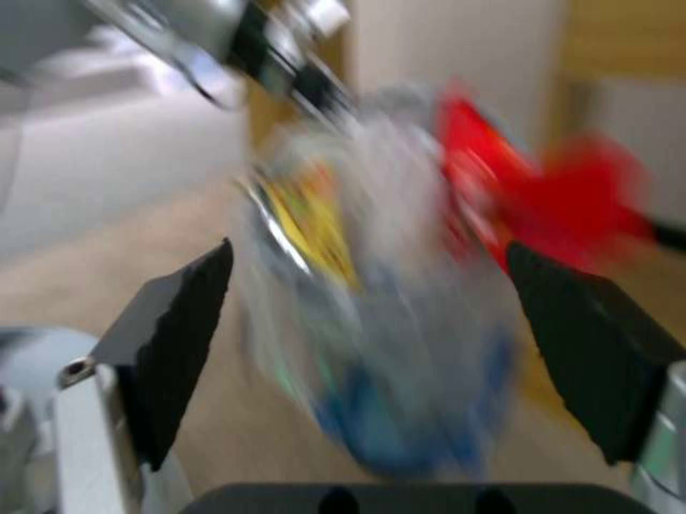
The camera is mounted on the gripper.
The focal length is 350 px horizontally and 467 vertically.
Let me know the depth of the spot at (581, 56). Measure in mm. Answer: around 375 mm
How far away does the spot at (609, 134) sit from the point where this was shot in mm? Answer: around 860 mm
Measure how far the spot at (581, 56) and the spot at (657, 269) are from each other. Measure in mm. Answer: around 430 mm
The spot at (474, 25) or the spot at (633, 348): which one is farther away from the camera? Answer: the spot at (474, 25)
Estimate depth: the spot at (626, 41). Measure in mm. Answer: around 348 mm
How far back from the lens is the spot at (619, 420) in mm? Answer: around 79 mm
how far is it the spot at (619, 420) to the spot at (474, 25)
Measure in mm. Answer: around 1062 mm
